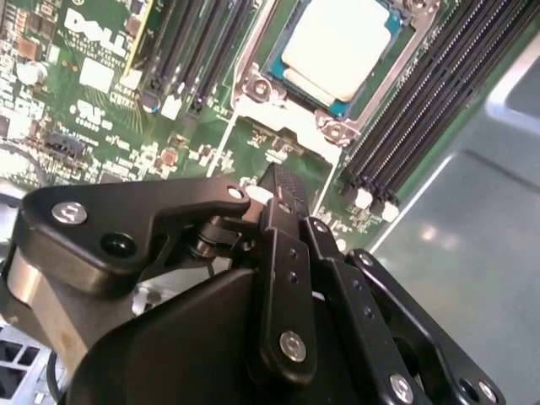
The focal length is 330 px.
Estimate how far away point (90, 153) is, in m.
0.18
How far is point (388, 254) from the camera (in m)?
0.21
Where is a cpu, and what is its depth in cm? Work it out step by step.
Pixel: (341, 41)
Endpoints: (290, 18), (373, 68)
Span in the image = √((373 − 290)² + (68 − 18)²) = 97 px
True span ≈ 4.6 cm
Depth = focal length × true span ÷ span in the image = 330 × 4.6 ÷ 97 = 15.6 cm
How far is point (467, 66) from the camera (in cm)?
17.4
